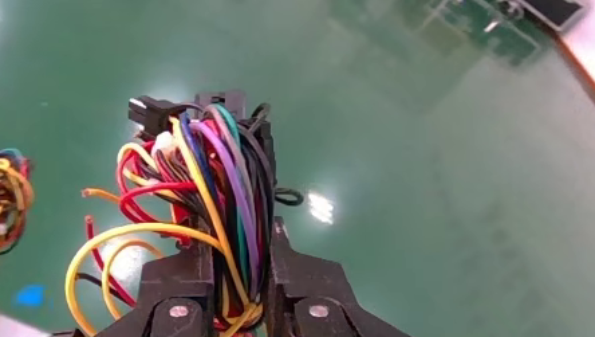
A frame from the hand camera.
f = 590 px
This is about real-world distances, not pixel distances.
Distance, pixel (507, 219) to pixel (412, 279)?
around 4.4 ft
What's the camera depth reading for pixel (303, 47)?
around 11.7 ft
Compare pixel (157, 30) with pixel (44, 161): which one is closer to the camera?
pixel (44, 161)
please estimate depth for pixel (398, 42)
around 15.8 ft
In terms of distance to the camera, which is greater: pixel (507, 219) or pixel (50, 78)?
pixel (507, 219)
